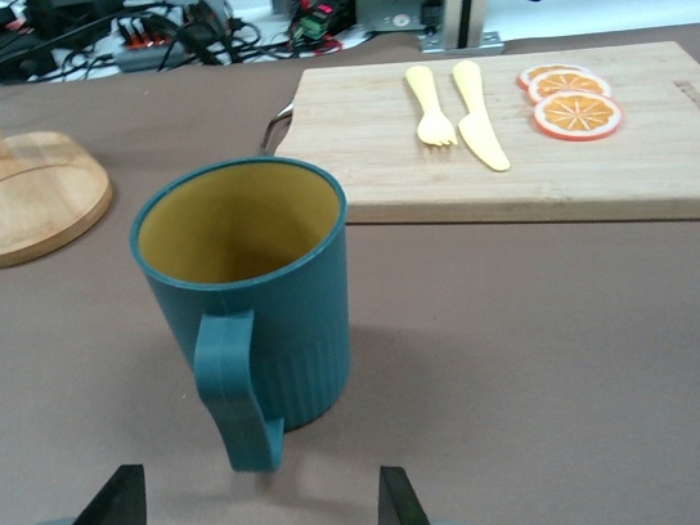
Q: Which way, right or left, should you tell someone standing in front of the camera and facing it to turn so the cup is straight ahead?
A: right
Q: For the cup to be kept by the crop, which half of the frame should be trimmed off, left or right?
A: right
